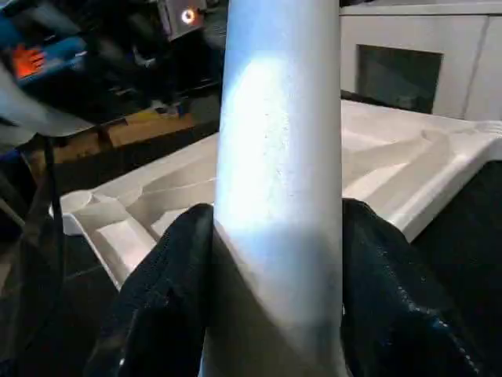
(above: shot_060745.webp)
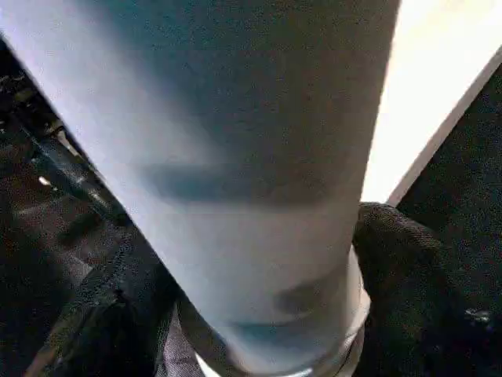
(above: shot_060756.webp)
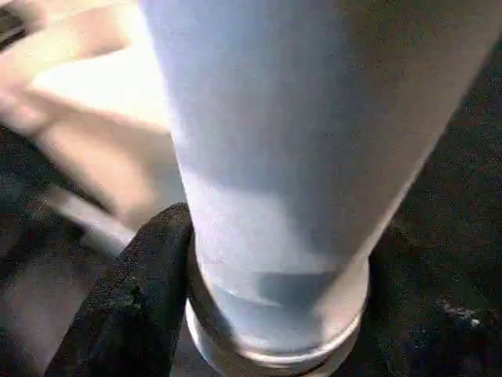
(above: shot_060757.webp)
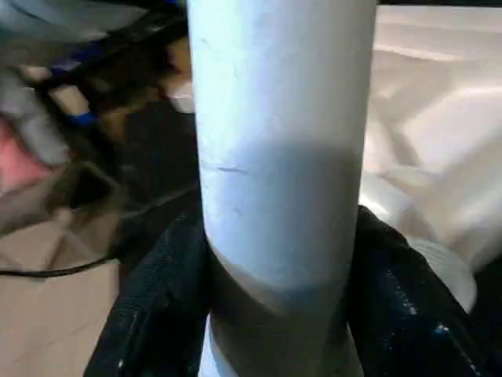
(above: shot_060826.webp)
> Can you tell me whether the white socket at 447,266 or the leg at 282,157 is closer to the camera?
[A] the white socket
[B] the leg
B
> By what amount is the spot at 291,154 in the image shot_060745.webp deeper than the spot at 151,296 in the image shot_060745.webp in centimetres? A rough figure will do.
2 cm
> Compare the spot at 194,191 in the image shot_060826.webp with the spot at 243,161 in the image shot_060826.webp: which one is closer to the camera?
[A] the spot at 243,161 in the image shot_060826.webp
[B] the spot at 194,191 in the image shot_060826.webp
A
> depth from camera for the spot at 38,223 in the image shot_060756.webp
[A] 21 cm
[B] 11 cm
A
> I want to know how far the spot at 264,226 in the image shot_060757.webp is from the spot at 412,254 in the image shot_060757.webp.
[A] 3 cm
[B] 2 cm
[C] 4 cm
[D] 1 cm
C
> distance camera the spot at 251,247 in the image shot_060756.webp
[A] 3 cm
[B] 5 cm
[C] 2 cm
B
